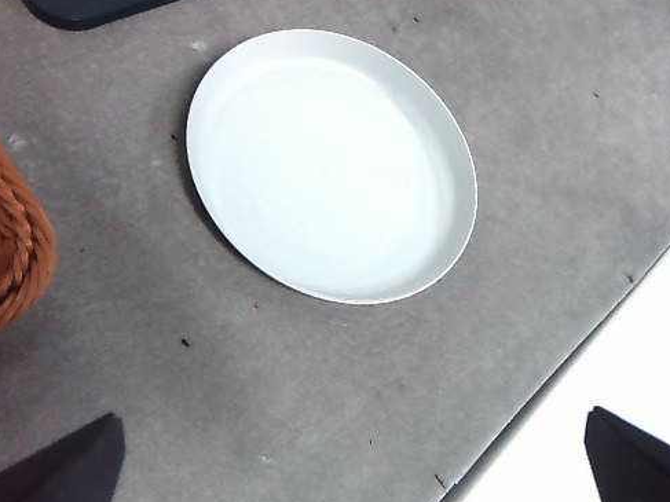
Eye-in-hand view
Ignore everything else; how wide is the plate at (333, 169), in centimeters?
about 18.8 cm

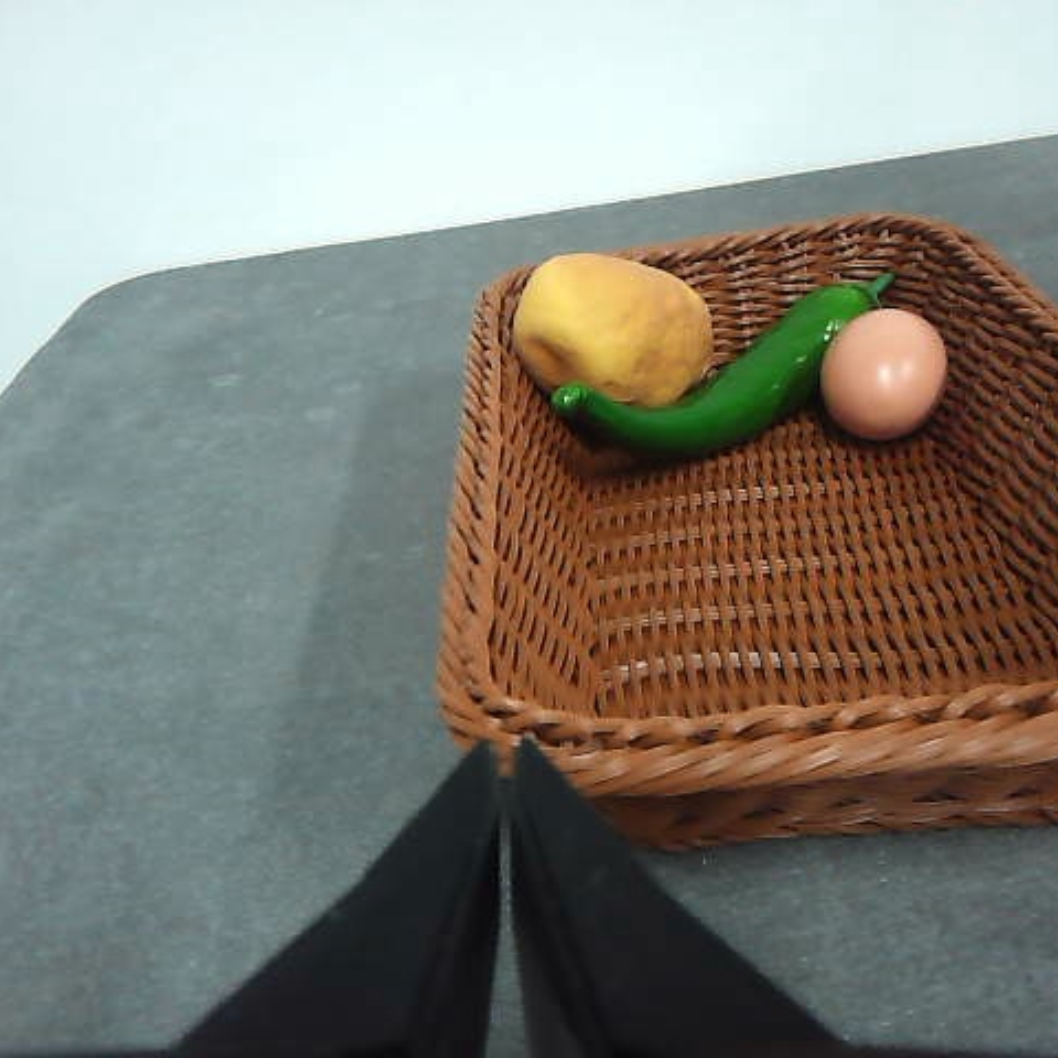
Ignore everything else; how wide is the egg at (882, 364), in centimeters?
about 4.1 cm

